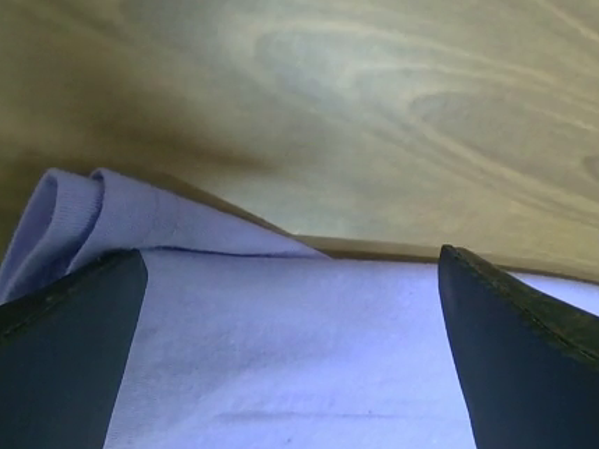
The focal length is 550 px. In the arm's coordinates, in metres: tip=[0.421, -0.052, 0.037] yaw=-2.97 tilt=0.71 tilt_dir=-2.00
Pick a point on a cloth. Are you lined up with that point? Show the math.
Cloth: pixel (289, 392)
Where the gripper would land if it went straight down: (261, 230)
Offset right in the image ≈ 0.010 m
Offset up in the image ≈ -0.065 m
Image right, in the arm's axes = (cos(yaw), sin(yaw)) = (cos(-2.97), sin(-2.97)) = (-0.985, -0.171)
Image up, in the arm's axes = (-sin(yaw), cos(yaw)) = (0.171, -0.985)
Move = offset right × image right + offset up × image up = 0.010 × (-0.985, -0.171) + (-0.065) × (0.171, -0.985) = (-0.021, 0.062) m
Target = tip + move = (0.421, -0.052) + (-0.021, 0.062) = (0.400, 0.010) m
Length of the move = √((-0.021)² + 0.062²) = 0.065 m
Lined up (within 0.02 m)? 0.065 ≥ 0.02, so no
